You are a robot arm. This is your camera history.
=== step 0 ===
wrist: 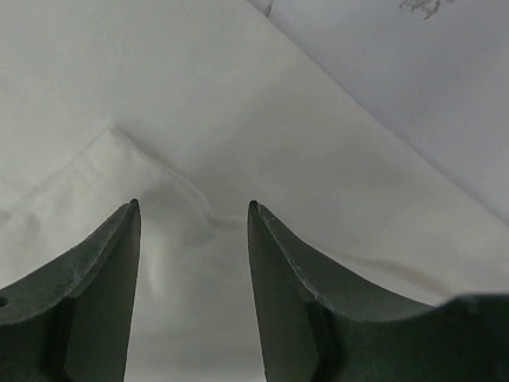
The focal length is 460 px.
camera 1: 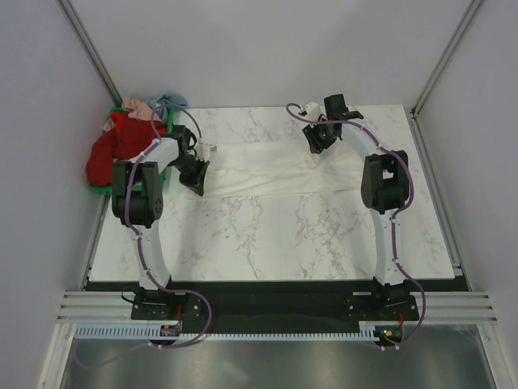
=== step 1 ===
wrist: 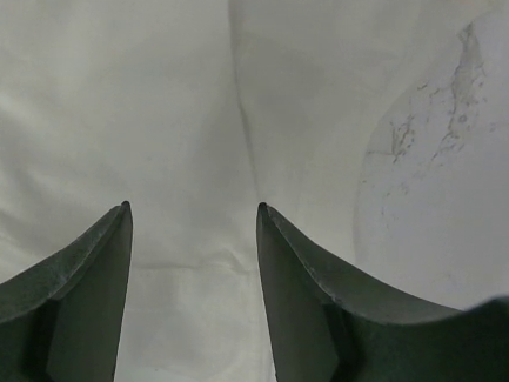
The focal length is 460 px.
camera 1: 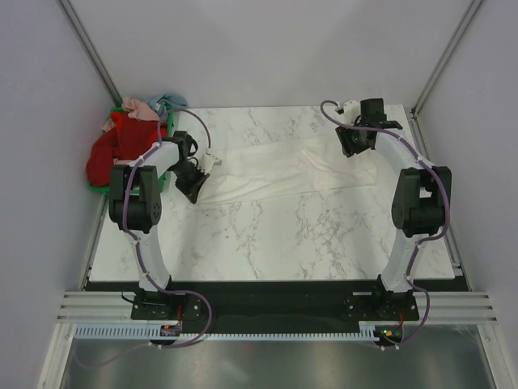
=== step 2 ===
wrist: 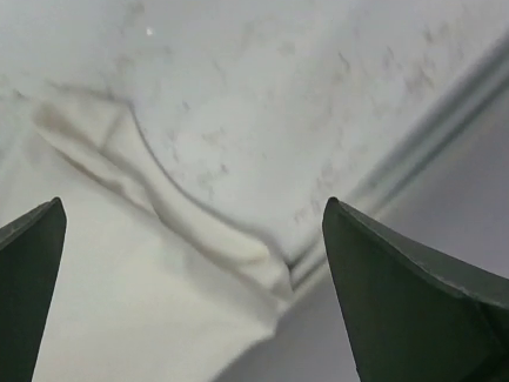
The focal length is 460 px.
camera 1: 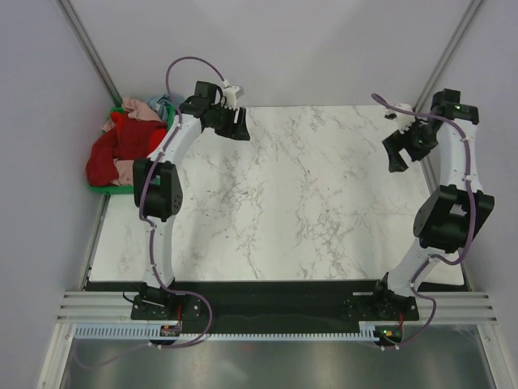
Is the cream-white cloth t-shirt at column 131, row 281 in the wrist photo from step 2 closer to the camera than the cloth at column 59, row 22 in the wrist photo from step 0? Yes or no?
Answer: no
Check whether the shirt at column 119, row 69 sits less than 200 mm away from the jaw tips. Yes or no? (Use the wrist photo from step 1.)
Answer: yes
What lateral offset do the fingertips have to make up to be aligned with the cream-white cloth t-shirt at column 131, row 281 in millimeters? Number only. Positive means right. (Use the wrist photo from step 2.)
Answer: -52
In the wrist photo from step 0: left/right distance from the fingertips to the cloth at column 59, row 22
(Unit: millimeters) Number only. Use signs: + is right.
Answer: -45
